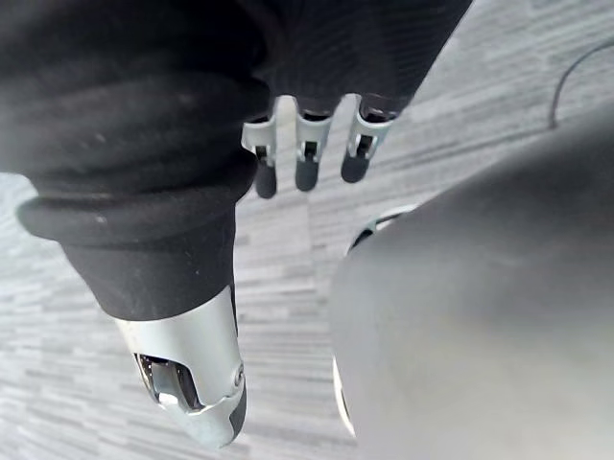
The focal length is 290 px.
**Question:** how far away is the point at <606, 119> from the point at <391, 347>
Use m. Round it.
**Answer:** 0.10 m.

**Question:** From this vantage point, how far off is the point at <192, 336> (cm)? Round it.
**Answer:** 7 cm.

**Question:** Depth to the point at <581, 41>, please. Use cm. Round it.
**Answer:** 44 cm.

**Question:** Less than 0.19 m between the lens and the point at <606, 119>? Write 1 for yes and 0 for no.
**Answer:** 1

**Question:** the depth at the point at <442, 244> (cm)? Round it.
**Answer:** 10 cm.

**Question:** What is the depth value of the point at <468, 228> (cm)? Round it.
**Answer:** 10 cm.

